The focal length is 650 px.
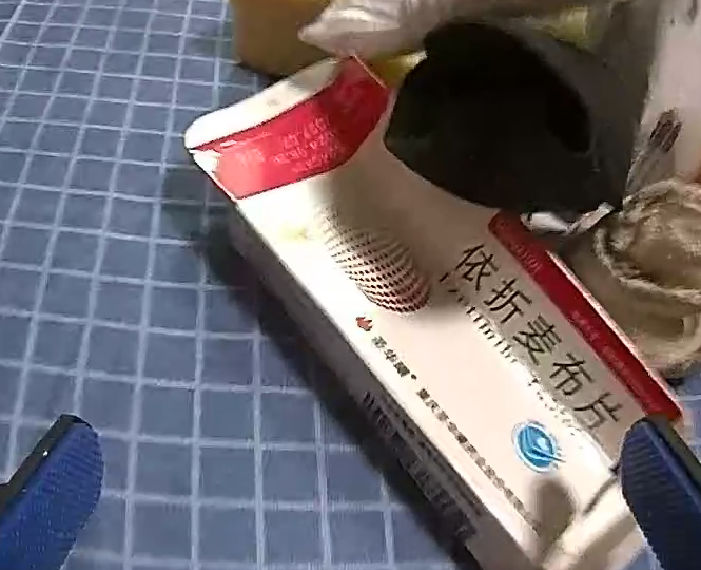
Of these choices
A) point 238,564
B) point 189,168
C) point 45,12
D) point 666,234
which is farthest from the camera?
point 45,12

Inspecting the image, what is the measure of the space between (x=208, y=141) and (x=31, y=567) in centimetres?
12.2

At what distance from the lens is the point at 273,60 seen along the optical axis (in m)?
0.21

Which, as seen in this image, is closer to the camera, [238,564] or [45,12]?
[238,564]

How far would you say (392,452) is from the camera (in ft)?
0.51

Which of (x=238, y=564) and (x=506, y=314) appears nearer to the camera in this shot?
(x=238, y=564)

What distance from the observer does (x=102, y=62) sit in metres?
0.21

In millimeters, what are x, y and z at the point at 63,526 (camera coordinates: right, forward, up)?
(-49, 97, -42)

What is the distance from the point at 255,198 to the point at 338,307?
0.04 meters

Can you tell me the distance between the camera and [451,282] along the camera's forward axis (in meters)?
0.16

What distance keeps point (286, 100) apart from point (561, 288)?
0.09 m

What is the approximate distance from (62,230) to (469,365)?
11.7 centimetres

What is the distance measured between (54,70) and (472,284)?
16.4cm

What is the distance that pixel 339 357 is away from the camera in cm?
15.5

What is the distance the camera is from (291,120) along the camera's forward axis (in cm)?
18.1

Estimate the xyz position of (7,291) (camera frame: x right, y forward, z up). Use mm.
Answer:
(-91, 156, -3)

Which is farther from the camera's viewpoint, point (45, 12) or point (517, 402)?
point (45, 12)

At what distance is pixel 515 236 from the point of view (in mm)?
157

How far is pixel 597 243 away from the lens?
15.7 centimetres

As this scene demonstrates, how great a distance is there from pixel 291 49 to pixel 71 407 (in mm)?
136

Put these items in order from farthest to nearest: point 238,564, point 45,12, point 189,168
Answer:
1. point 45,12
2. point 189,168
3. point 238,564

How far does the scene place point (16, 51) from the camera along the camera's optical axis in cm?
21.0

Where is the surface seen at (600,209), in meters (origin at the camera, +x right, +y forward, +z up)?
(0.066, 0.161, 0.019)
